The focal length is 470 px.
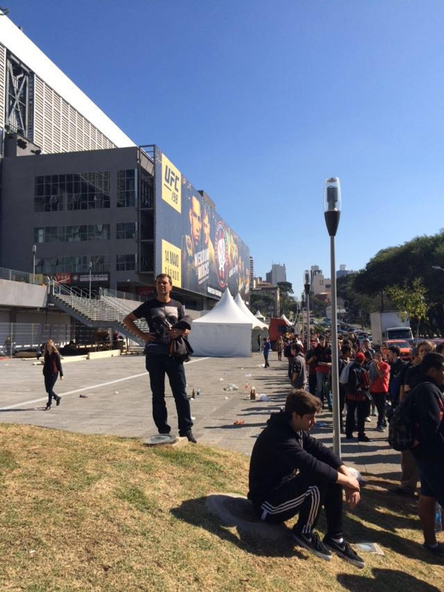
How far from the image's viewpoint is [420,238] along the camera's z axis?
6078 cm

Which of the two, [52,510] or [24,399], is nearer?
[52,510]

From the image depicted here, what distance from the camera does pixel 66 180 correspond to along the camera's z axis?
163ft

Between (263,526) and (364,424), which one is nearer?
(263,526)

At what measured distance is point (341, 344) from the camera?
436 inches

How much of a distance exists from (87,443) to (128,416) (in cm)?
533

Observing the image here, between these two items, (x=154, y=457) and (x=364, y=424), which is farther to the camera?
(x=364, y=424)

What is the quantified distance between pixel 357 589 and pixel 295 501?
26.1 inches

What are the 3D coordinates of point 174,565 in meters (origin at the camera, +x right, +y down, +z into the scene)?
(-0.29, 1.64, 2.88)

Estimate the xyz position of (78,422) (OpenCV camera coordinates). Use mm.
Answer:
(-2847, 2500, 9352)

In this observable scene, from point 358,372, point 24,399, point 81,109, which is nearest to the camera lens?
point 358,372

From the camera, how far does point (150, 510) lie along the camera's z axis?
349 centimetres

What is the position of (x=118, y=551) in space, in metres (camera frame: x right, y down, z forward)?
(-0.63, 1.57, 2.90)

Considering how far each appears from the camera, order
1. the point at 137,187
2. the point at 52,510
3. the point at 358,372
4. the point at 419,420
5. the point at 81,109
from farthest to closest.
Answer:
the point at 81,109, the point at 137,187, the point at 358,372, the point at 419,420, the point at 52,510

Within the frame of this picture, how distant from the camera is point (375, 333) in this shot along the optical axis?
3991 cm

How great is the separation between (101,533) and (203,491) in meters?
1.20

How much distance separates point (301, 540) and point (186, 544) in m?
0.89

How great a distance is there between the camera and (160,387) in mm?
5281

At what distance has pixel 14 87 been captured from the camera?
160ft

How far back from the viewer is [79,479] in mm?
3805

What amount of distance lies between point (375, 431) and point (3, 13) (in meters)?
10.7

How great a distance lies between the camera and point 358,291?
71.6m

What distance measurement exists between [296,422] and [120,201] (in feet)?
159
